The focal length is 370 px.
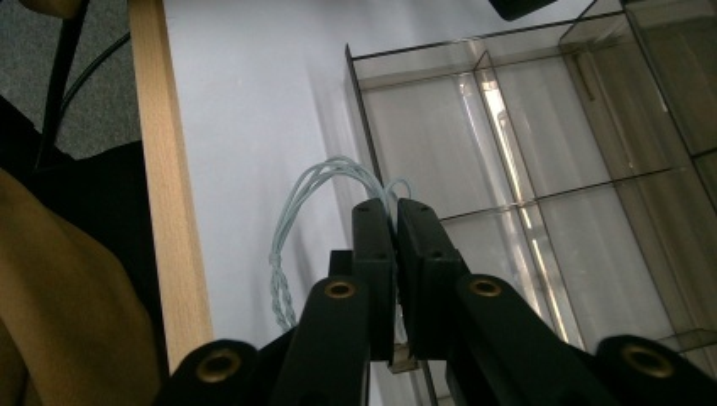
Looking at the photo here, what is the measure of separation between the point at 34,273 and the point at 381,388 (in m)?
0.180

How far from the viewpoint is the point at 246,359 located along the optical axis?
5.4 centimetres

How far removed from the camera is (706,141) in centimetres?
13.7

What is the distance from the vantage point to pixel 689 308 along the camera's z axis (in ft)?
0.540

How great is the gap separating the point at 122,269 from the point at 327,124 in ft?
0.571

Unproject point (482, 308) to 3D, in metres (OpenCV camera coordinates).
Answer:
(0.021, 0.018, 0.061)

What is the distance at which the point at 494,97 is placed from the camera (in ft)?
0.610

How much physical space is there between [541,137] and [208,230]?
0.165 metres

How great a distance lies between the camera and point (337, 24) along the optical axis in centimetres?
18.7

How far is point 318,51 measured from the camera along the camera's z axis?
183 mm

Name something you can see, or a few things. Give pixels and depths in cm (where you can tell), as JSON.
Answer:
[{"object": "bench", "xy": [254, 102], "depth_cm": 17.5}, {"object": "pulled-out clear drawer", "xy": [508, 210]}]

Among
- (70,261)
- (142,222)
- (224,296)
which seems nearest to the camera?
(224,296)

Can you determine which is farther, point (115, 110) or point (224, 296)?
point (115, 110)

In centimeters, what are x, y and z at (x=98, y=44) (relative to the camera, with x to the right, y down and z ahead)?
(-58.9, -35.9, 83.0)

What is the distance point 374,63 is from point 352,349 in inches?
6.30

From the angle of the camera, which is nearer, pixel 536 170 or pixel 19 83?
pixel 536 170

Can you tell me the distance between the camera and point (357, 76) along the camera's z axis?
0.595 feet

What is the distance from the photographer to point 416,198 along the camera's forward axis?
0.561ft
